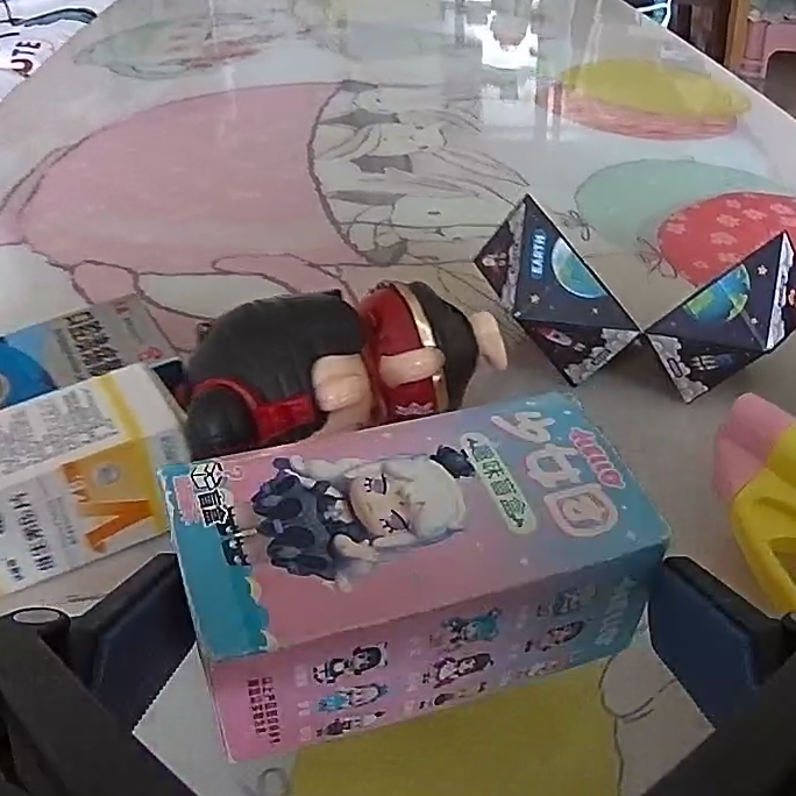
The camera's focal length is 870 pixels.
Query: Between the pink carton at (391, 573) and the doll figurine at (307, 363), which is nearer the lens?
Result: pink carton
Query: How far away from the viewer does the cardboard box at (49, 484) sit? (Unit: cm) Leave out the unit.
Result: 19.3
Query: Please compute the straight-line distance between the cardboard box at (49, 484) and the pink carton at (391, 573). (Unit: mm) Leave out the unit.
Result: 109
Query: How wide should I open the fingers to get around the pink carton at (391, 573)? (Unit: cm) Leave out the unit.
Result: 4.7
